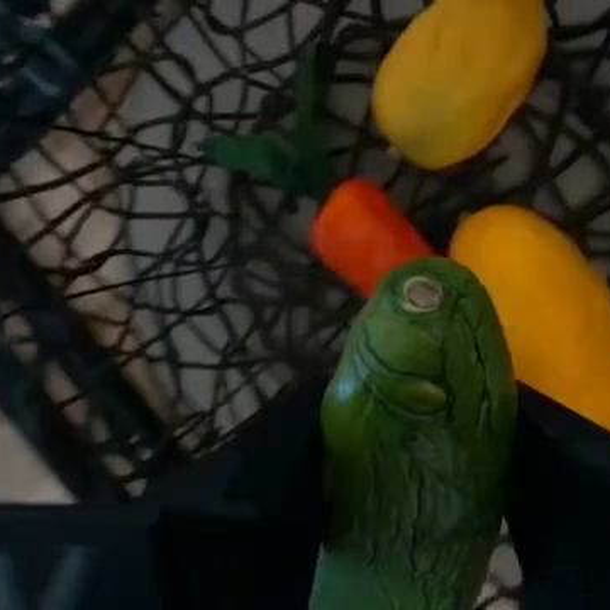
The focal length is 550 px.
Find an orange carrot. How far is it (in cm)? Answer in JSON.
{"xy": [366, 234], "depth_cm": 23.3}
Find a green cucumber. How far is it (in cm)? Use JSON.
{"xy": [414, 432], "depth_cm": 7.9}
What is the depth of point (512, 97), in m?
0.21
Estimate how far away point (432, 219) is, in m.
0.27
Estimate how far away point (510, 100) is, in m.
0.21
